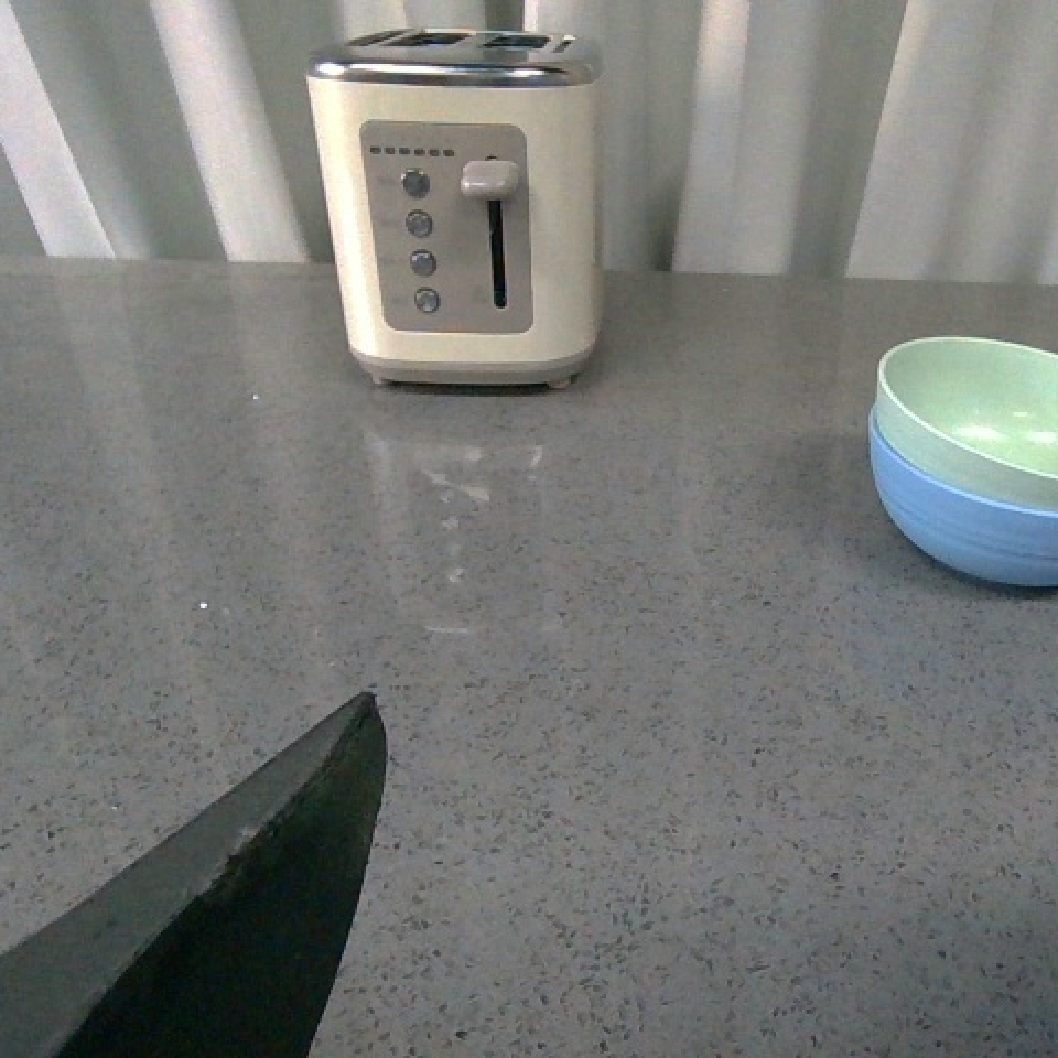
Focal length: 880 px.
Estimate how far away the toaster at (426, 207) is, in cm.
47.8
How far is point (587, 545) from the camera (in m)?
0.405
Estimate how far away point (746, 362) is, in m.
0.612
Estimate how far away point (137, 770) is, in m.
0.282
